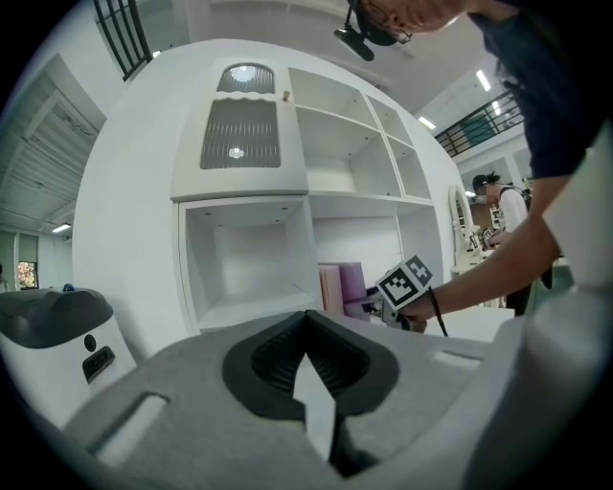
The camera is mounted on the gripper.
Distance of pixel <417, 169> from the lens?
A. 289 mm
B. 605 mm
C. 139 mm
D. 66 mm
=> B
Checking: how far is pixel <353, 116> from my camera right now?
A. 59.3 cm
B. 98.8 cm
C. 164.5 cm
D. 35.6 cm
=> A
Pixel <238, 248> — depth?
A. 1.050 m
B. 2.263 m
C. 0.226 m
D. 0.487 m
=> D
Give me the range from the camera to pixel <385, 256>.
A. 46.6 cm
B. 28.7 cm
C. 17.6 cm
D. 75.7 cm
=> D
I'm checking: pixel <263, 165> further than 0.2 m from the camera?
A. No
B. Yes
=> B
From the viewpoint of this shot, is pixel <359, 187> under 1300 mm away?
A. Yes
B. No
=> A
